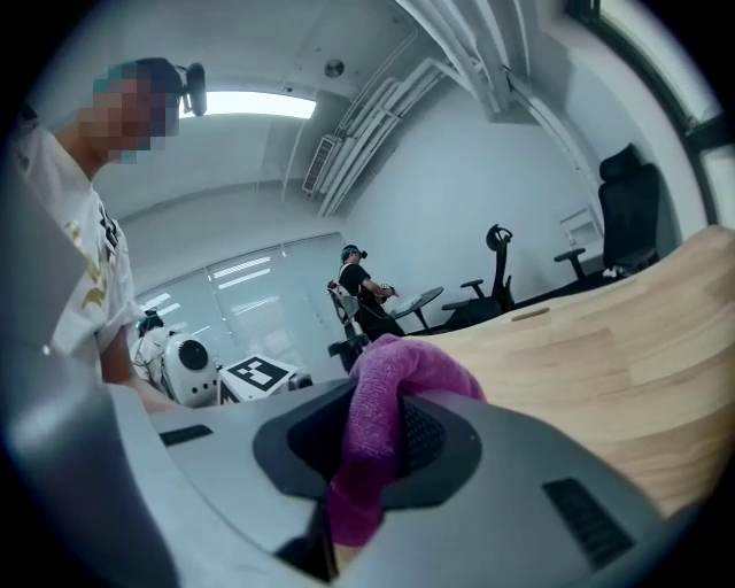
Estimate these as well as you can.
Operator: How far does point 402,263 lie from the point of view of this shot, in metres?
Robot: About 2.535 m.
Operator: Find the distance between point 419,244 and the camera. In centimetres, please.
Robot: About 224.4 cm.
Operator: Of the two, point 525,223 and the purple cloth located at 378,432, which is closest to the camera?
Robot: The purple cloth located at 378,432.
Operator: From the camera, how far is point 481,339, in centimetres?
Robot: About 46.1 cm.
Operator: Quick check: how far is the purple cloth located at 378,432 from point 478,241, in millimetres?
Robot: About 2157 mm.
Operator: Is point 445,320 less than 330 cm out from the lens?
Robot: Yep.
